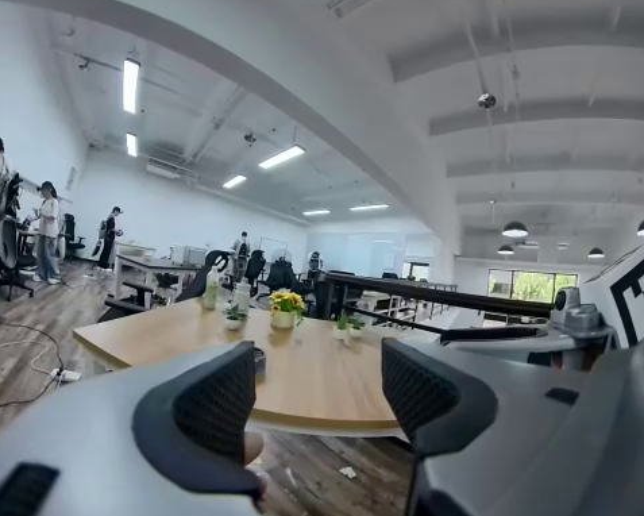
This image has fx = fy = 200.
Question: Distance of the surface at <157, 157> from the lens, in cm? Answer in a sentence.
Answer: The camera sees the surface at <157, 157> at a depth of 415 cm.

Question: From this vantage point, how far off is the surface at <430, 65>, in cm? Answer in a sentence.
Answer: The estimated depth of the surface at <430, 65> from the camera is 176 cm.

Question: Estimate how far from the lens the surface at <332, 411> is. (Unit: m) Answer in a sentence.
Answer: Looking through the camera, the surface at <332, 411> is about 0.40 m away.

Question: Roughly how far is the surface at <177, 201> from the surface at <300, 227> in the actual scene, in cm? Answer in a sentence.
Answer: The Euclidean distance from the surface at <177, 201> to the surface at <300, 227> measures 376 cm.

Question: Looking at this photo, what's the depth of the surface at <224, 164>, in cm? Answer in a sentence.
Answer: The camera sees the surface at <224, 164> at a depth of 518 cm.

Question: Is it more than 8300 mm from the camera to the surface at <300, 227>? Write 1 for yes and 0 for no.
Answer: 0

